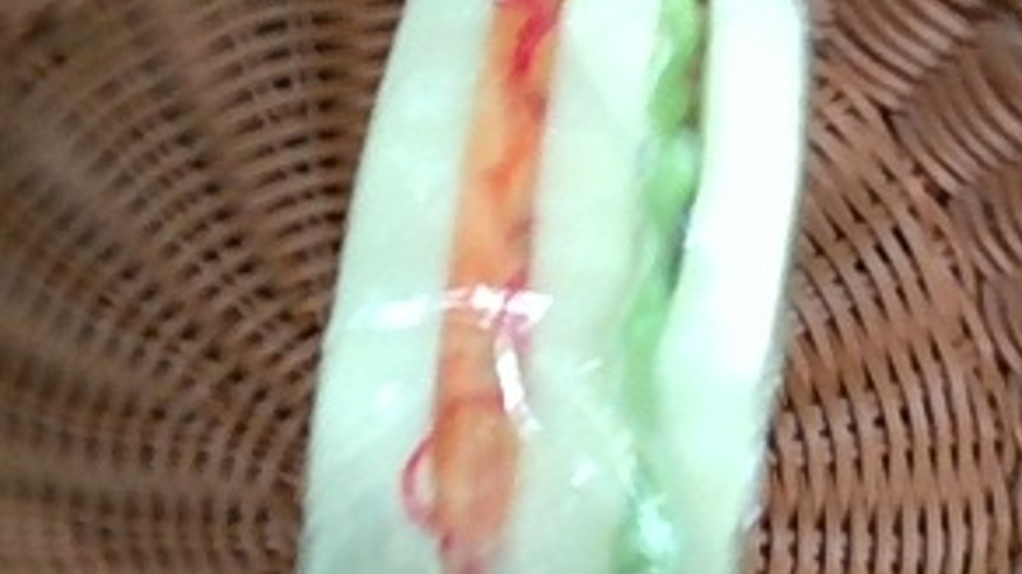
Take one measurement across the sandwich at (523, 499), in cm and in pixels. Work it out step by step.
True span: about 4.1 cm
Edges: (310, 465), (749, 535)
Apparent span = sqrt((749 - 310)^2 + (535 - 465)^2) = 445 px
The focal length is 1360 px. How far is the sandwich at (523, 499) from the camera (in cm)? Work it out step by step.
Depth = focal length * true span / apparent span = 1360 * 4.1 / 445 = 12.5 cm
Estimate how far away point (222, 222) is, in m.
0.25
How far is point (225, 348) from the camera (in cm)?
24.7
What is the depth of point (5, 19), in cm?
23.2
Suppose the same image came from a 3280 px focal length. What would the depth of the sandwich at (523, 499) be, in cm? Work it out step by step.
Depth = focal length * true span / apparent span = 3280 * 4.1 / 445 = 30.2 cm
